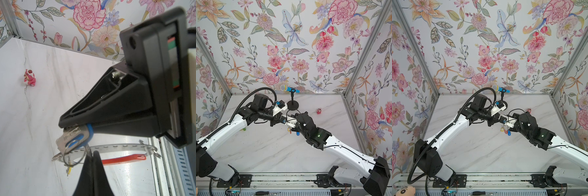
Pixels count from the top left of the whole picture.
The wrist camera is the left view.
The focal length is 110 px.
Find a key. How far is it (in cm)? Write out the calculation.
Location: (73, 137)
Edge pixels: (57, 146), (92, 129)
Span in the image = sqrt((92 - 57)^2 + (146 - 129)^2) = 39 px
True span ≈ 3.0 cm
Depth = focal length * true span / span in the image = 110 * 3.0 / 39 = 8.5 cm
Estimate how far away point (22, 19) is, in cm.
60.0
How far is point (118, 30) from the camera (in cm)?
57.6
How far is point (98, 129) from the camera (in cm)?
9.0
